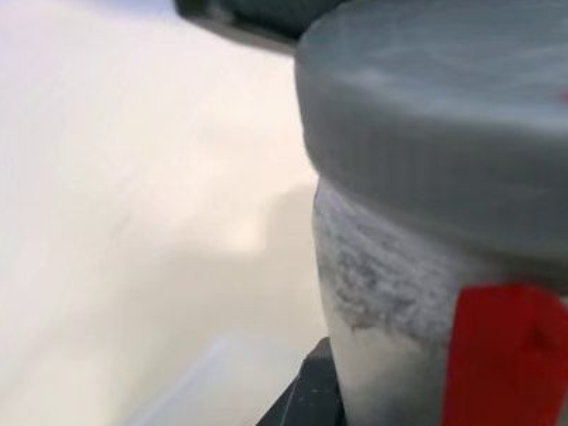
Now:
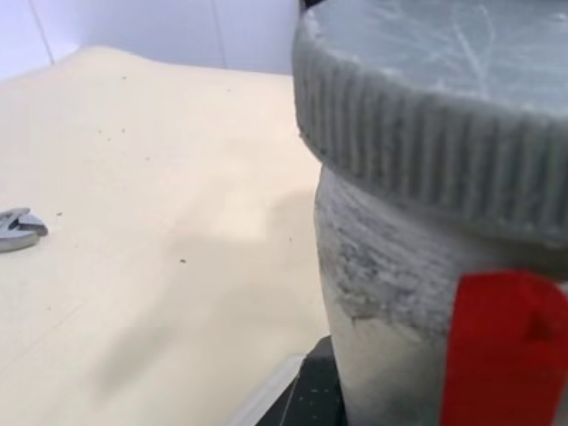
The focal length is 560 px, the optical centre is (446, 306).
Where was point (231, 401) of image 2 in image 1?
[155, 383]
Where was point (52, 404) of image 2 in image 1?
out of view
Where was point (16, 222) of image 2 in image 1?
out of view
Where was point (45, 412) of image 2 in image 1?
out of view
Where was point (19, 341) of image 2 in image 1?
out of view
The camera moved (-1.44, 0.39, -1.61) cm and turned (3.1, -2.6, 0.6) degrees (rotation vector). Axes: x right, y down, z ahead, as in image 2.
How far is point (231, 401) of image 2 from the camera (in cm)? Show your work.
Same point in image 1: (155, 383)
Lens distortion: small
With the camera's turn undone = (155, 383) rotated by (-3.1, 2.6, -0.6) degrees = (185, 415)
Shift in x = 185 - 231 = -46 px
Pixels from centre = 185 - 446 = -261 px
Depth = (focal length * move right - pixels from centre * move ahead) / shift = (560 * (-1.44) - (-261) * (-1.61)) / (-46) = (-806.4 - 420.21) / (-46) = -1226.61 / (-46) = 26.7 cm
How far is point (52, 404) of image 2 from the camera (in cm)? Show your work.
Same point in image 1: out of view, so can't triangulate
Depth: about 26.5 cm
